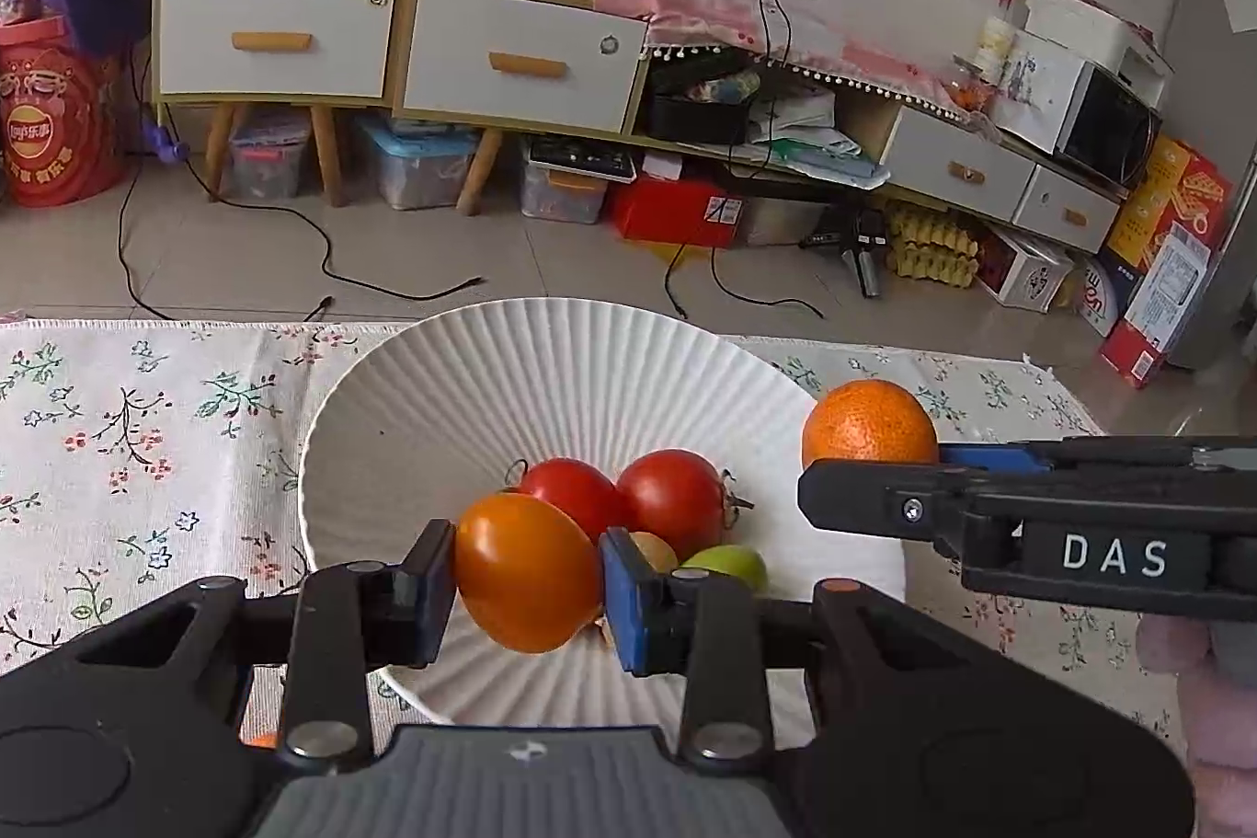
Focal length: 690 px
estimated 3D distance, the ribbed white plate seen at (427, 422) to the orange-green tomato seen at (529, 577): 116 millimeters
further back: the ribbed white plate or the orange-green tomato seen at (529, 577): the ribbed white plate
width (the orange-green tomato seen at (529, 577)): 30 millimeters
